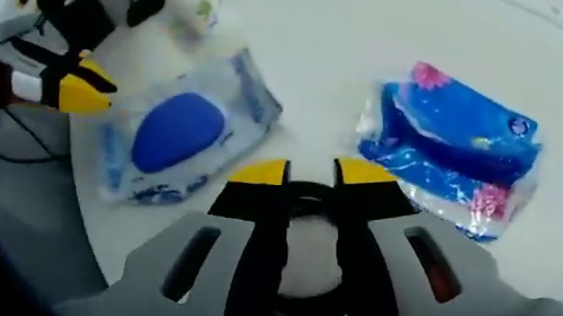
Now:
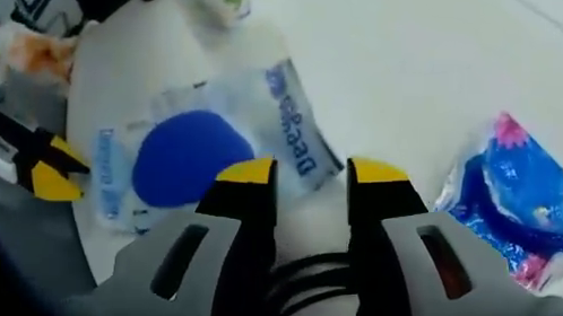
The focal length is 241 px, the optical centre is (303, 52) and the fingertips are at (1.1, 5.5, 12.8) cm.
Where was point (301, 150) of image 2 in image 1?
[255, 103]
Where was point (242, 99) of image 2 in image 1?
[214, 80]
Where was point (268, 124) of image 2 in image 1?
[234, 93]
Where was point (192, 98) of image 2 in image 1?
[176, 87]
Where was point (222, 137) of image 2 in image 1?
[202, 110]
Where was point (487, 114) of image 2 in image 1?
[408, 67]
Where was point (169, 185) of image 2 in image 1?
[162, 154]
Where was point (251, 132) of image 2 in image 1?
[222, 102]
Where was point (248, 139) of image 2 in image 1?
[220, 108]
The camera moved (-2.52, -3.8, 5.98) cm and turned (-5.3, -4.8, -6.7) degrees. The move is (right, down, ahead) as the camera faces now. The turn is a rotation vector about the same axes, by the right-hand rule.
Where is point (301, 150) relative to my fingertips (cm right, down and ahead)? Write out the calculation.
In image 1: (255, 103)
Lens distortion: small
Without the rotation = (255, 103) rotated by (5.3, 4.8, 6.7) degrees = (272, 75)
Parallax in y = 75 - 150 = -75 px
Pixels from centre = 75 - 52 = 23 px
Depth = (focal length * move down - pixels from centre * move ahead) / parallax = (241 * (-3.8) - 23 * 5.98) / (-75) = (-915.8 - 137.54) / (-75) = -1053.34 / (-75) = 14.0 cm
Right of the camera ~ -0.1 cm
Down from the camera ~ 6.1 cm
From the fingertips = (right, down, depth) - fingertips = (-0.1, 6.1, 14.0) - (1.1, 5.5, 12.8) = (-1.2, 0.6, 1.2) cm
Between the fingers? maybe
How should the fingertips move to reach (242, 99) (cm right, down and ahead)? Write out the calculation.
In image 1: (214, 80)
Lens distortion: small
Without the rotation = (214, 80) rotated by (5.3, 4.8, 6.7) degrees = (235, 48)
Parallax in y = 48 - 99 = -51 px
Pixels from centre = 48 - 52 = -4 px
Depth = (focal length * move down - pixels from centre * move ahead) / parallax = (241 * (-3.8) - (-4) * 5.98) / (-51) = (-915.8 - (-23.92)) / (-51) = -891.88 / (-51) = 17.5 cm
Right of the camera ~ -4.6 cm
Down from the camera ~ 3.6 cm
From the fingertips = (right, down, depth) - fingertips = (-4.6, 3.6, 17.5) - (1.1, 5.5, 12.8) = (-5.7, -1.9, 4.7) cm
Between the fingers? no
